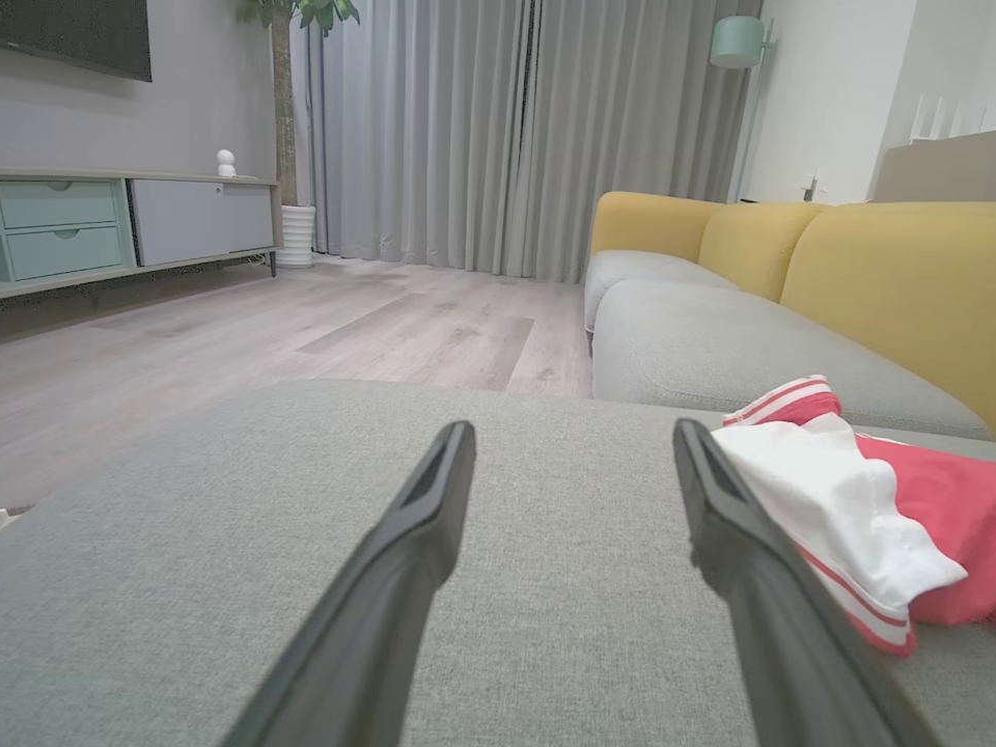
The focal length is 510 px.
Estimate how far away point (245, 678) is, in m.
0.196
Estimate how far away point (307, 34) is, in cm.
326.0
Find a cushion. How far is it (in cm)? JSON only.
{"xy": [697, 346], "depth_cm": 84.6}
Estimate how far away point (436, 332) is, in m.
2.058
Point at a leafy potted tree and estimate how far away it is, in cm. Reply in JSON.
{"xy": [296, 247], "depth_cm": 301.3}
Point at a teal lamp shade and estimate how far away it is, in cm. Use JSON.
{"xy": [739, 32], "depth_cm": 271.7}
